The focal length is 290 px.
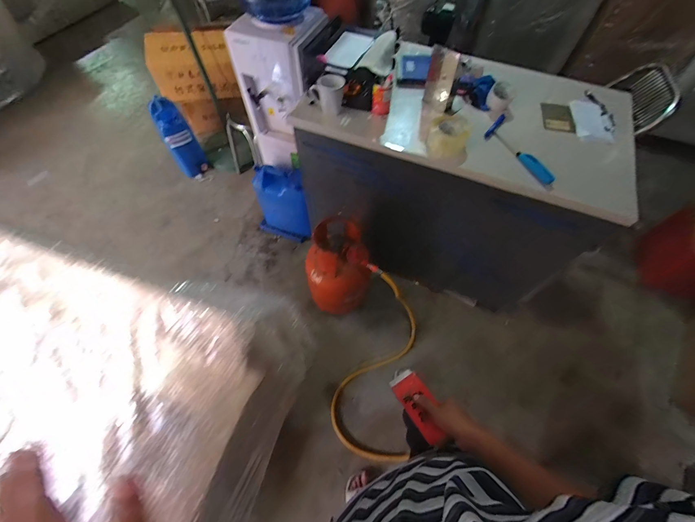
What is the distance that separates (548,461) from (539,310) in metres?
0.741

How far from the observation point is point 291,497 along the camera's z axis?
115.6 centimetres

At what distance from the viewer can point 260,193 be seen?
1634mm

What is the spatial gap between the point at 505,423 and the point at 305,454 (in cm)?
94.5

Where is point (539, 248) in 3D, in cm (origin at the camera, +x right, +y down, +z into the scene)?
(73.9, -4.8, 112.5)

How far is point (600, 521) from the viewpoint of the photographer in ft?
0.774

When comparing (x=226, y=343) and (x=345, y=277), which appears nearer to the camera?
(x=226, y=343)

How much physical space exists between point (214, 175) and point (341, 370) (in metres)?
1.700

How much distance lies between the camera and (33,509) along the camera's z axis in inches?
7.71

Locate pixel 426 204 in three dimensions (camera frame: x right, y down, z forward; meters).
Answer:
(0.340, -0.242, 1.263)

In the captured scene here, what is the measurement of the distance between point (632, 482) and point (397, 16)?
2.766 m

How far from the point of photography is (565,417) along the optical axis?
136.0 centimetres

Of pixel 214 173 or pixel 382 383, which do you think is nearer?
pixel 382 383

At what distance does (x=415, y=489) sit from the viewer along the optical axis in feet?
1.526

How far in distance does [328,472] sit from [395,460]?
29.0 cm

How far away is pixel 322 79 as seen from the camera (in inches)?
38.69

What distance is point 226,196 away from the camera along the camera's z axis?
81.43 inches

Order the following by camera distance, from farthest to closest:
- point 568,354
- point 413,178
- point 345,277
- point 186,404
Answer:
point 568,354 > point 345,277 > point 413,178 > point 186,404

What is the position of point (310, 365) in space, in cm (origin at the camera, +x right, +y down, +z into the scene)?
(-17.5, 49.6, 138.7)

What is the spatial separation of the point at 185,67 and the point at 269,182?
1357 millimetres

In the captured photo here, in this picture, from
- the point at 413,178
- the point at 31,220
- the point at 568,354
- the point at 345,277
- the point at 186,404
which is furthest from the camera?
the point at 31,220

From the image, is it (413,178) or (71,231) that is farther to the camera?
(71,231)

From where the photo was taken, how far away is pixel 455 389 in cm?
146.8
